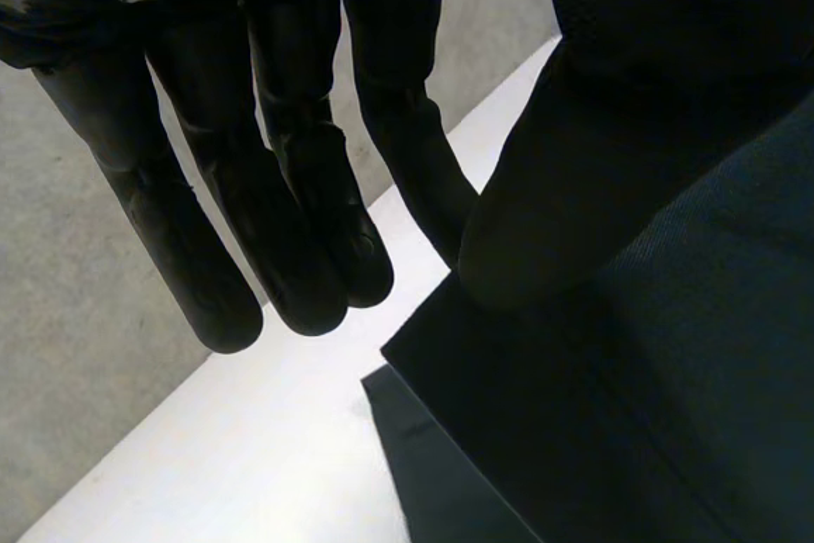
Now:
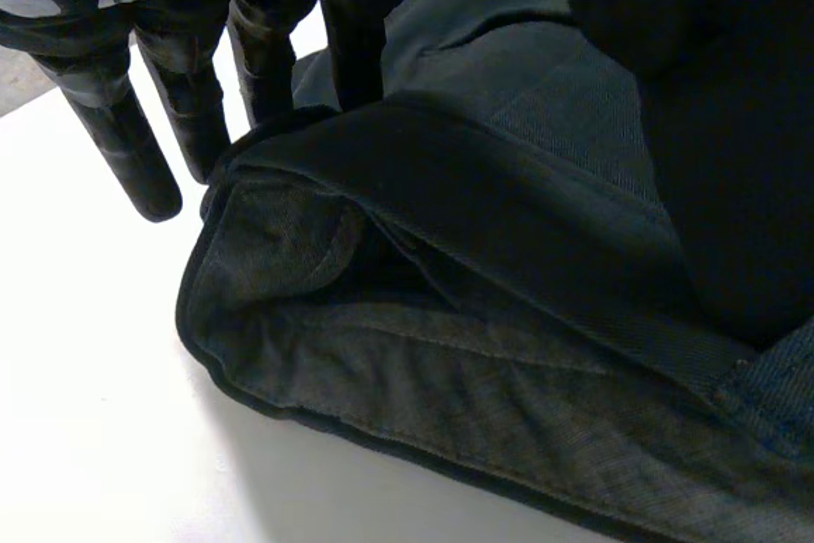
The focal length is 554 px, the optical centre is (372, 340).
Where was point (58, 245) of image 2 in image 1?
[361, 452]
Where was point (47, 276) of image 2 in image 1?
[366, 473]
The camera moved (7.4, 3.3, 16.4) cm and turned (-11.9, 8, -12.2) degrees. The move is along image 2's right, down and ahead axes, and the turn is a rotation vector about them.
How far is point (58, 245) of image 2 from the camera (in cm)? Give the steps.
Same point in image 1: (361, 452)
Lens distortion: small
Without the rotation = (361, 452) rotated by (11.9, -8, 12.2) degrees = (273, 324)
Disparity in x = 273 - 58 = 215 px
Pixels from centre = 273 - 372 = -99 px
Depth = (focal length * move right - pixels from centre * move ahead) / disparity = (554 * 7.4 - (-99) * 16.4) / 215 = (4099.6 - (-1623.6)) / 215 = 5723.2 / 215 = 26.6 cm
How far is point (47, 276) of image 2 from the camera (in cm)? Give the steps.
Same point in image 1: (366, 473)
Lens distortion: small
Without the rotation = (366, 473) rotated by (11.9, -8, 12.2) degrees = (274, 345)
Disparity in x = 274 - 47 = 227 px
Pixels from centre = 274 - 372 = -98 px
Depth = (focal length * move right - pixels from centre * move ahead) / disparity = (554 * 7.4 - (-98) * 16.4) / 227 = (4099.6 - (-1607.2)) / 227 = 5706.8 / 227 = 25.1 cm
